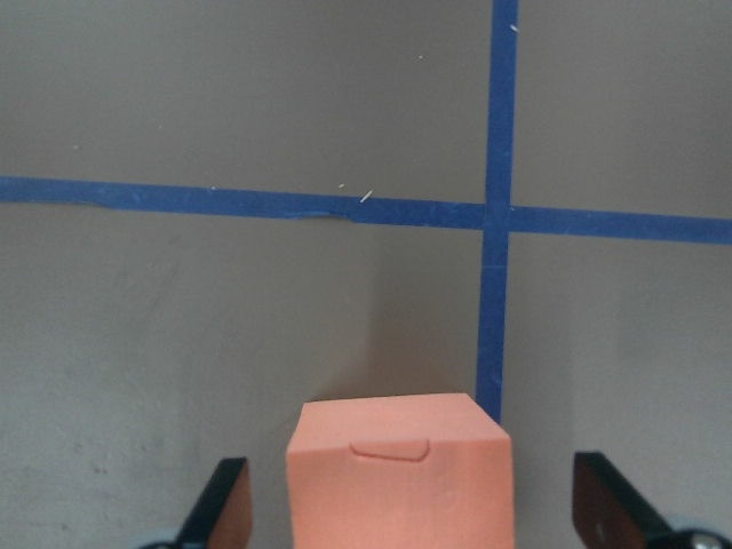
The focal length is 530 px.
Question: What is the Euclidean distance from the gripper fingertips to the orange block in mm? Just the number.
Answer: 21

